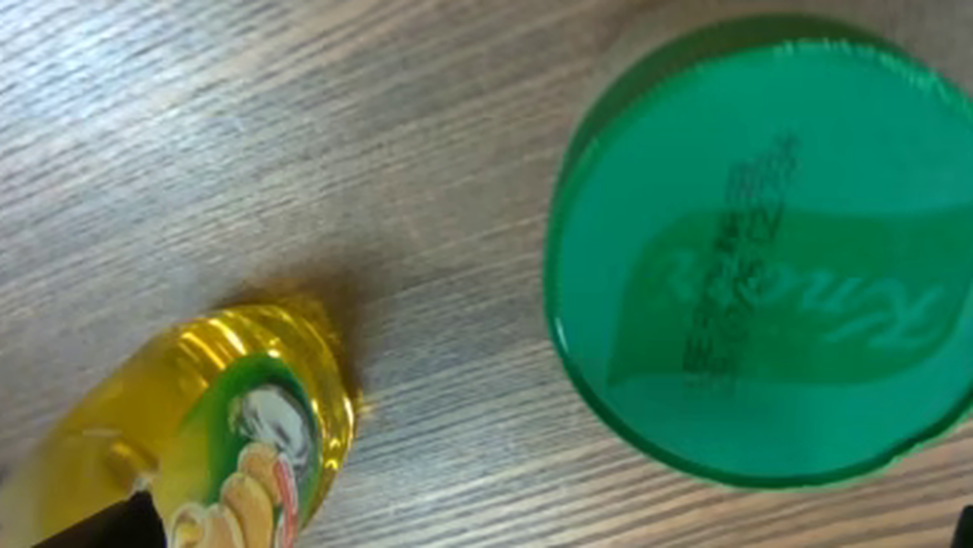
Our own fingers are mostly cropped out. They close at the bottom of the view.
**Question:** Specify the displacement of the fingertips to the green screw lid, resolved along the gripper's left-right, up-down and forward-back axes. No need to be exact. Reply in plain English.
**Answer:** Should be 0.03 m to the right, 0.03 m up and 0.03 m forward.

